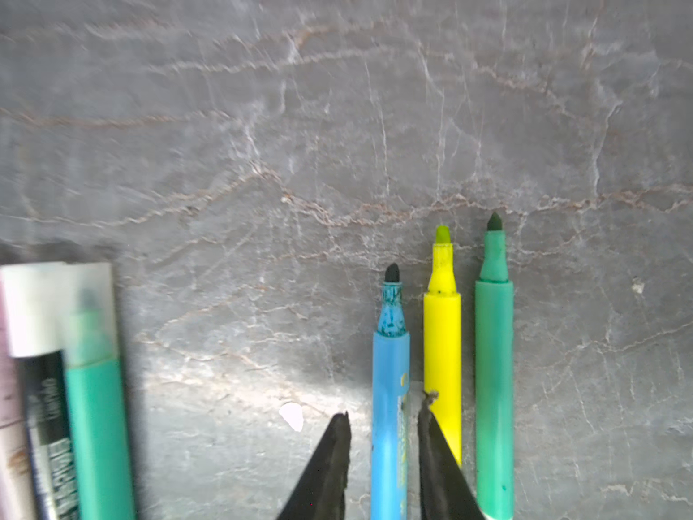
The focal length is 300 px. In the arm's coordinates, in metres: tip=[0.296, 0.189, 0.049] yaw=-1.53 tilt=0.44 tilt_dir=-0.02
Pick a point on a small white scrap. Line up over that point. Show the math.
Small white scrap: at (291, 409)
Going straight down, the gripper lands at: (376, 393)
Gap right in the picture ≈ -0.037 m
Gap up in the picture ≈ -0.012 m
Picture right, in the arm's axes = (cos(yaw), sin(yaw)) = (cos(-1.53), sin(-1.53)) = (0.041, -0.999)
Picture up, in the arm's axes = (-sin(yaw), cos(yaw)) = (0.999, 0.041)
Move = gap right * picture right + gap up * picture up = -0.037 * (0.041, -0.999) + (-0.012) * (0.999, 0.041) = (-0.014, 0.036) m
Goal = tip + move = (0.296, 0.189) + (-0.014, 0.036) = (0.282, 0.225) m
Distance to move = sqrt((-0.014)^2 + 0.036^2) = 0.039 m
Lined up already (within 0.02 m)? 0.039 >= 0.02, so no
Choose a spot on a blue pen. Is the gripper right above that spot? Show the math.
Blue pen: at (389, 337)
Going straight down, the gripper lands at: (376, 393)
Gap right in the picture ≈ 0.005 m
Gap up in the picture ≈ 0.021 m
Picture right, in the arm's axes = (cos(yaw), sin(yaw)) = (cos(-1.53), sin(-1.53)) = (0.041, -0.999)
Picture up, in the arm's axes = (-sin(yaw), cos(yaw)) = (0.999, 0.041)
Move = gap right * picture right + gap up * picture up = 0.005 * (0.041, -0.999) + 0.021 * (0.999, 0.041) = (0.021, -0.004) m
Goal = tip + move = (0.296, 0.189) + (0.021, -0.004) = (0.317, 0.185) m
Distance to move = sqrt(0.021^2 + (-0.004)^2) = 0.021 m
Lined up (within 0.02 m)? 0.021 >= 0.02, so no
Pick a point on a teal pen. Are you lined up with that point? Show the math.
Teal pen: at (94, 374)
Going straight down, the gripper lands at: (376, 393)
Gap right in the picture ≈ -0.105 m
Gap up in the picture ≈ 0.010 m
Picture right, in the arm's axes = (cos(yaw), sin(yaw)) = (cos(-1.53), sin(-1.53)) = (0.041, -0.999)
Picture up, in the arm's axes = (-sin(yaw), cos(yaw)) = (0.999, 0.041)
Move = gap right * picture right + gap up * picture up = -0.105 * (0.041, -0.999) + 0.010 * (0.999, 0.041) = (0.006, 0.105) m
Goal = tip + move = (0.296, 0.189) + (0.006, 0.105) = (0.302, 0.294) m
Distance to move = sqrt(0.006^2 + 0.105^2) = 0.105 m
Lined up (within 0.02 m)? 0.105 >= 0.02, so no
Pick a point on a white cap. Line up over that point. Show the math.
White cap: at (28, 281)
Going straight down, the gripper lands at: (376, 393)
Gap right in the picture ≈ -0.124 m
Gap up in the picture ≈ 0.043 m
Picture right, in the arm's axes = (cos(yaw), sin(yaw)) = (cos(-1.53), sin(-1.53)) = (0.041, -0.999)
Picture up, in the arm's axes = (-sin(yaw), cos(yaw)) = (0.999, 0.041)
Move = gap right * picture right + gap up * picture up = -0.124 * (0.041, -0.999) + 0.043 * (0.999, 0.041) = (0.038, 0.126) m
Goal = tip + move = (0.296, 0.189) + (0.038, 0.126) = (0.334, 0.315) m
Distance to move = sqrt(0.038^2 + 0.126^2) = 0.132 m
Lined up already (within 0.02 m)? 0.132 >= 0.02, so no
